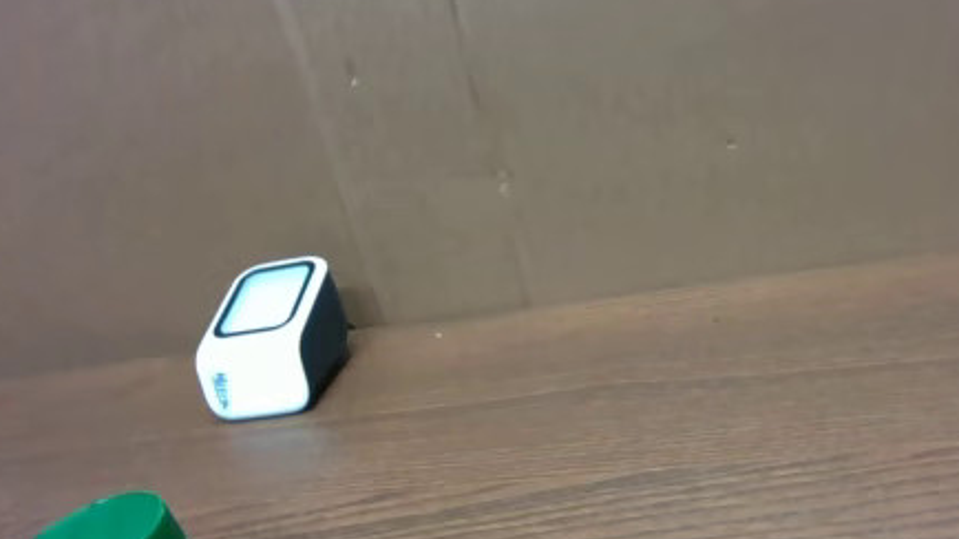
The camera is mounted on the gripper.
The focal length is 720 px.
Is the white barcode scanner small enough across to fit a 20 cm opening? Yep.
